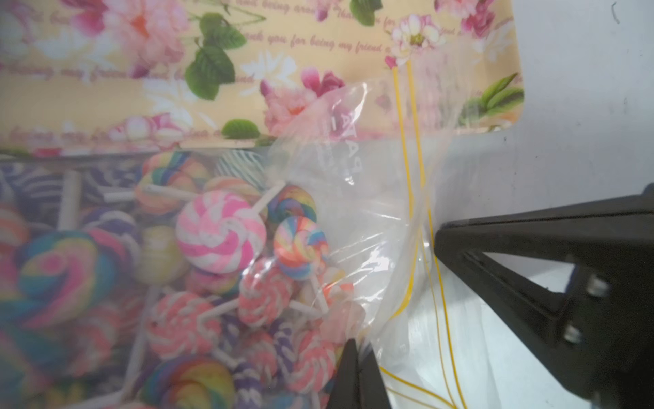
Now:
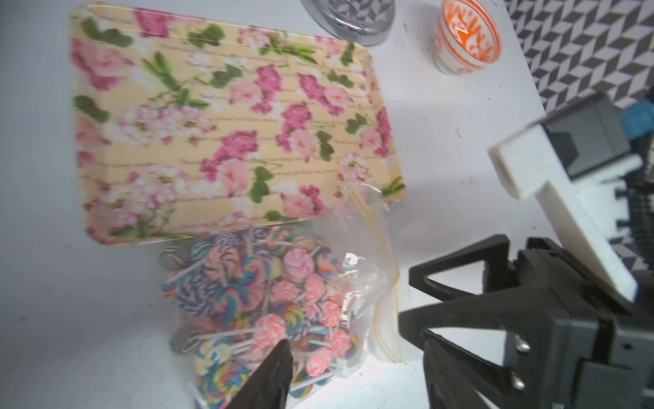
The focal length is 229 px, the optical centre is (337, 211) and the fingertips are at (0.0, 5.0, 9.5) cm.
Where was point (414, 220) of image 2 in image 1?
[520, 171]
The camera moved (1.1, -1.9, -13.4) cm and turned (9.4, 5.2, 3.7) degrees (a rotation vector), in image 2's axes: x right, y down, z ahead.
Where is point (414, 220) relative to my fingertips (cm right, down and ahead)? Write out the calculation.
Match in image 1: (520, 171)
Lens distortion: small
With the camera's turn undone = (520, 171) rotated by (-9.4, -5.2, -3.7) degrees = (484, 200)
Disparity in x = 484 − 414 = 70 px
Pixels from centre = 484 − 337 = 147 px
Depth = (focal length × move right − pixels from centre × move ahead) ÷ disparity = (229 × 1.1 − 147 × (-13.4)) ÷ 70 = (251.9 − (-1969.8)) ÷ 70 = 2221.7 ÷ 70 = 31.7 cm
Right of the camera ≈ 10.5 cm
Down from the camera ≈ 1.1 cm
Offset = (right, down, depth) − fingertips = (10.5, 1.1, 31.7) − (0.0, 5.0, 9.5) = (10.5, -3.9, 22.2) cm
Between the fingers? no
